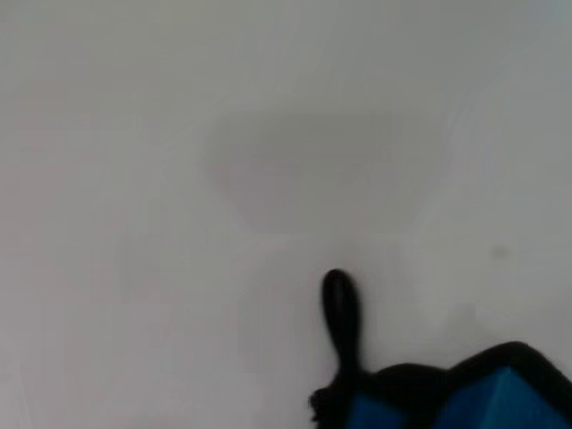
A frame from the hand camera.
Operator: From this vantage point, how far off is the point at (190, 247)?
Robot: 28 centimeters
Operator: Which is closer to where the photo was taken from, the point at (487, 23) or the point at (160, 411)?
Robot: The point at (160, 411)
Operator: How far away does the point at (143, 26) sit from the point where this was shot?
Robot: 32 centimeters
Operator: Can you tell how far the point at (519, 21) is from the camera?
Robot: 30 centimeters
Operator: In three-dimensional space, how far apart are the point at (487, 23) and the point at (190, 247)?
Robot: 17 centimeters
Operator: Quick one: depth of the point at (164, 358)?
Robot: 27 centimeters
